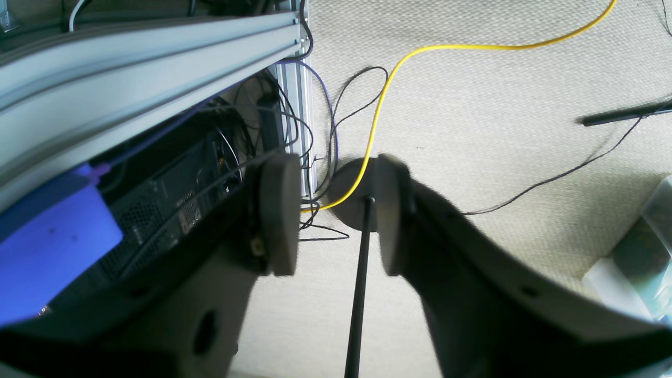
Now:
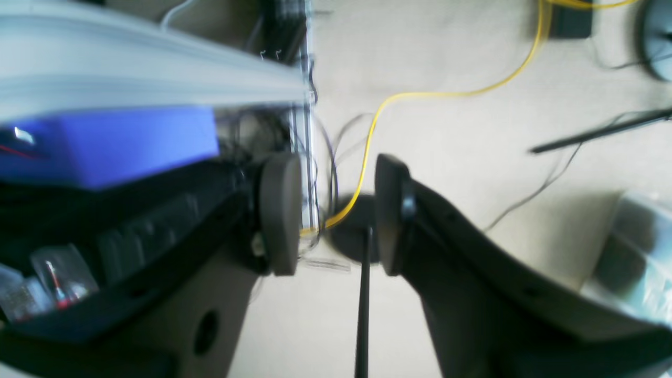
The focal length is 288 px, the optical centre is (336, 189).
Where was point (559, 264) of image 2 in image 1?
[577, 242]
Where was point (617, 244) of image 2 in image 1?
[644, 229]
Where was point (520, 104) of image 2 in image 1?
[582, 61]
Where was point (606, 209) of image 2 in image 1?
[644, 191]
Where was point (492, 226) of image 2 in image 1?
[511, 201]
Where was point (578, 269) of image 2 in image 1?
[596, 248]
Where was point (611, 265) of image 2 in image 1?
[633, 249]
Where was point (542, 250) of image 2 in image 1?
[561, 227]
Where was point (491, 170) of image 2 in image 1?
[523, 142]
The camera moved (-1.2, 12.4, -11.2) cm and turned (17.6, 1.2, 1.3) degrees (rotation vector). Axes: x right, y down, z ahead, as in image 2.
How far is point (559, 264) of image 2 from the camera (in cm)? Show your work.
In image 1: (577, 242)
Lens distortion: small
Without the rotation = (577, 242) rotated by (-17.6, -1.2, -1.3) degrees = (595, 334)
Disparity in y = 334 - 264 = 70 px
Pixels from centre = 334 - 189 = 145 px
Depth = (focal length * move down - pixels from centre * move ahead) / disparity = (288 * 12.4 - 145 * (-11.2)) / 70 = (3571.2 - (-1624)) / 70 = 5195.2 / 70 = 74.2 cm
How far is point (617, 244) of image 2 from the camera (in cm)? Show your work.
In image 1: (644, 229)
Lens distortion: small
Without the rotation = (644, 229) rotated by (-17.6, -1.2, -1.3) degrees = (660, 316)
Disparity in y = 316 - 244 = 72 px
Pixels from centre = 316 - 189 = 127 px
Depth = (focal length * move down - pixels from centre * move ahead) / disparity = (288 * 12.4 - 127 * (-11.2)) / 72 = (3571.2 - (-1422.4)) / 72 = 4993.6 / 72 = 69.4 cm
